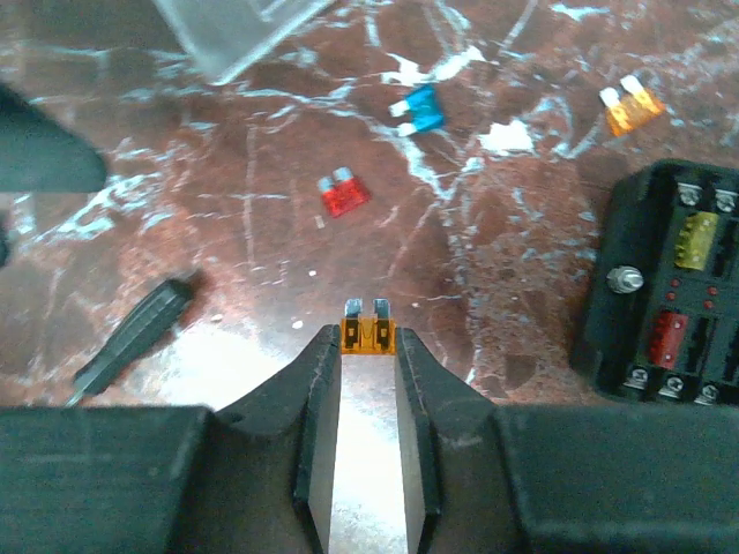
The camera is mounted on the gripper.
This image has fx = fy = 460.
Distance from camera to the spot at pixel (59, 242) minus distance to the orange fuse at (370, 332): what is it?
3.1 inches.
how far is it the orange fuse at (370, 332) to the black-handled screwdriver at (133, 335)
4.7 inches.
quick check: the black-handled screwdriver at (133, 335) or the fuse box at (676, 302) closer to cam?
The fuse box.
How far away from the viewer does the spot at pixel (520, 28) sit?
7.3 inches.
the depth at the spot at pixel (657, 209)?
6.6 inches.
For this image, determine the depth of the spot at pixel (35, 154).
5.8 inches.
